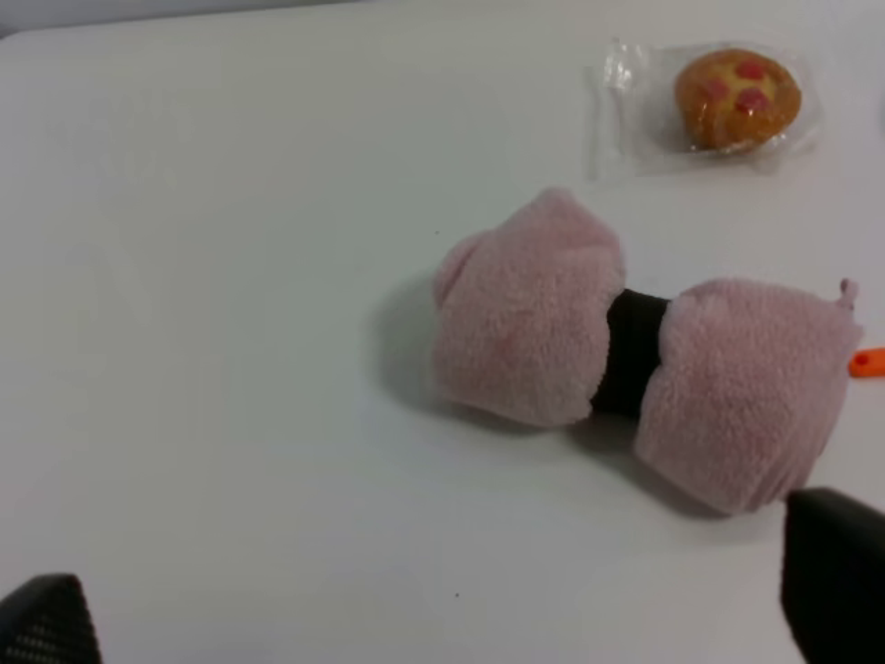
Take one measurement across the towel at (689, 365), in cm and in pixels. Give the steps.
Physical size ≈ 17.9 cm
Edges: (434, 284), (837, 413)
Size in the image = √((837 − 434)² + (413 − 284)²) = 423 px
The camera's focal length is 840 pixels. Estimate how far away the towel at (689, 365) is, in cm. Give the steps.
Distance from the camera = focal length × physical size ÷ size in the image = 840 × 17.9 ÷ 423 = 35.5 cm
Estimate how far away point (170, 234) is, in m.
0.513
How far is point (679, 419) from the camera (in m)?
0.327
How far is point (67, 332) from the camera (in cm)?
46.7
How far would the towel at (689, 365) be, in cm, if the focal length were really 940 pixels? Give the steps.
Distance from the camera = focal length × physical size ÷ size in the image = 940 × 17.9 ÷ 423 = 39.8 cm
